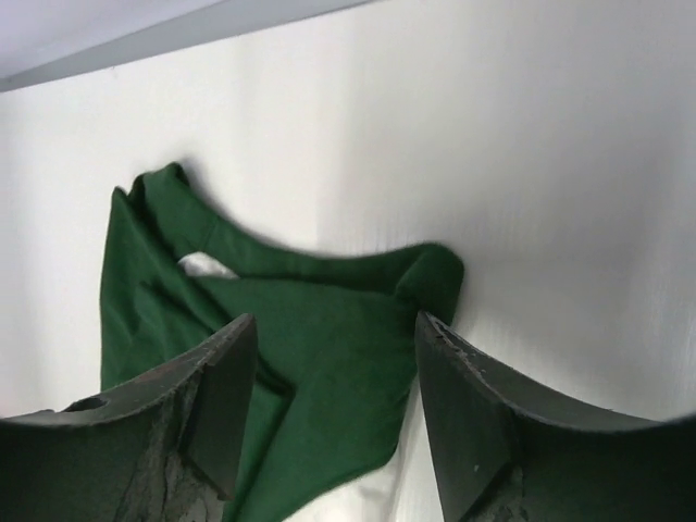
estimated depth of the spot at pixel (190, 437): 3.3 inches
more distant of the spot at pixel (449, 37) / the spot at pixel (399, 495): The spot at pixel (399, 495)
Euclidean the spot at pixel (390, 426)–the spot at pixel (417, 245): 3.0 inches
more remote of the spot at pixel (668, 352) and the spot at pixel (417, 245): The spot at pixel (417, 245)
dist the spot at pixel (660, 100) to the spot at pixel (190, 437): 5.5 inches
